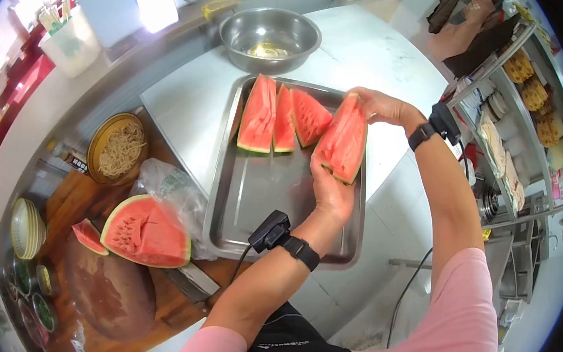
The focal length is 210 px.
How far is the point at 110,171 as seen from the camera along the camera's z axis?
16.32 inches

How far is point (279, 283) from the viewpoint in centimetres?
24.2

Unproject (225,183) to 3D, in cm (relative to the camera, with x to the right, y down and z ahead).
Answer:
(-10.5, 1.5, 38.1)

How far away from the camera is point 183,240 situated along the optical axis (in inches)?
14.89

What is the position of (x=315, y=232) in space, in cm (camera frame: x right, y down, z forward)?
(4.8, 8.0, 28.5)

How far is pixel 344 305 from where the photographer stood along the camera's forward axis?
3.597ft

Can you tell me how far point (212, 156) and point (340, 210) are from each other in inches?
11.01

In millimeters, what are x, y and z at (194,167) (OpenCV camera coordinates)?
(-182, -18, 412)

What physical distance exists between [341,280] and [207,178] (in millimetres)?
1112

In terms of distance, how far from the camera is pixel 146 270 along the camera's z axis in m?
0.394

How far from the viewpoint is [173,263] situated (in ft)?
1.226

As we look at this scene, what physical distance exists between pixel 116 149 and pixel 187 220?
0.281 meters

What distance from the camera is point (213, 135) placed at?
0.439m

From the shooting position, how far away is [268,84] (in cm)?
39.4

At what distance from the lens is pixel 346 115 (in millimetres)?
347
